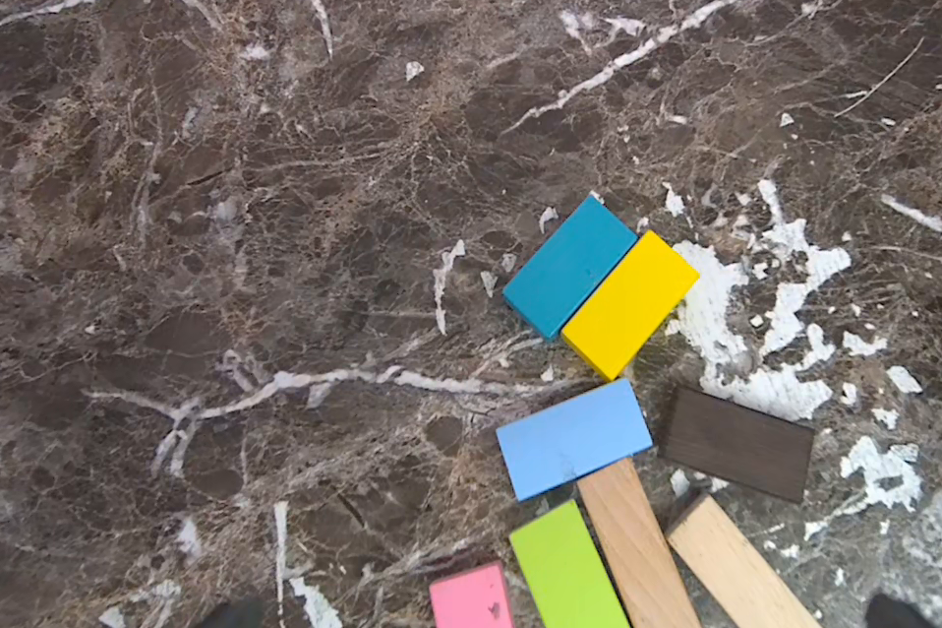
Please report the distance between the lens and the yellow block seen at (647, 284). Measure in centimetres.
29.4 cm
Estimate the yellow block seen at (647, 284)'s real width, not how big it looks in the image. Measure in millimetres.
30 mm
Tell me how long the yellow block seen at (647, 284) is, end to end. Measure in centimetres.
6.1 cm
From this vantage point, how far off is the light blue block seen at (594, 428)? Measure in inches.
10.9 in
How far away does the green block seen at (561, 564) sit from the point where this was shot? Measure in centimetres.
26.2 cm
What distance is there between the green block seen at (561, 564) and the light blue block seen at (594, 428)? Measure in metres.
0.051 m
